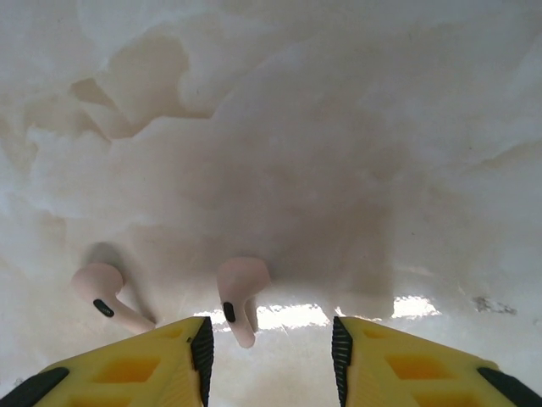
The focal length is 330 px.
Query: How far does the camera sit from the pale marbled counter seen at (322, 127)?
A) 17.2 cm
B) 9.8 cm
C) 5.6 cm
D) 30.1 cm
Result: B
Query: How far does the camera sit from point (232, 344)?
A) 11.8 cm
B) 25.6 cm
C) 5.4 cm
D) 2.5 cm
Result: A
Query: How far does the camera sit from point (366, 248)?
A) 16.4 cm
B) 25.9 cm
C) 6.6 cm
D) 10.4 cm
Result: D
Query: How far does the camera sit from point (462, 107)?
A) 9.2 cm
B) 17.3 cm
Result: A
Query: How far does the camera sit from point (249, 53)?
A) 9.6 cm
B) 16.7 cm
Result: A
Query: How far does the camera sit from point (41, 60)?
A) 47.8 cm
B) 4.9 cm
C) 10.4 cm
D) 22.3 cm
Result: C
